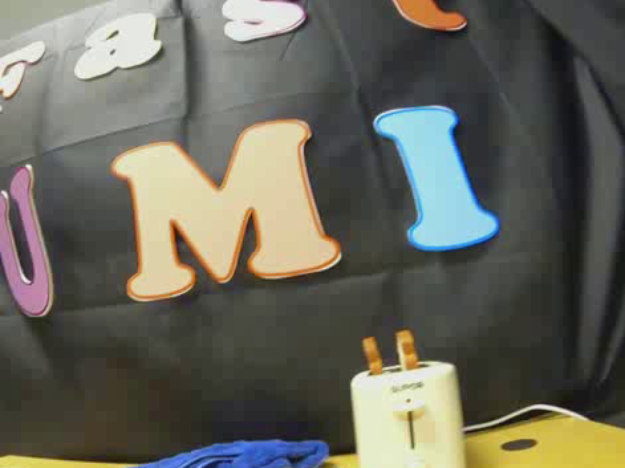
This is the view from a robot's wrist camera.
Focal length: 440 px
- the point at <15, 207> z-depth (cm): 77
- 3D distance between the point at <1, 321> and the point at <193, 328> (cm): 44
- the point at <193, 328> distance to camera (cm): 70
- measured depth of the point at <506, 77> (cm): 83
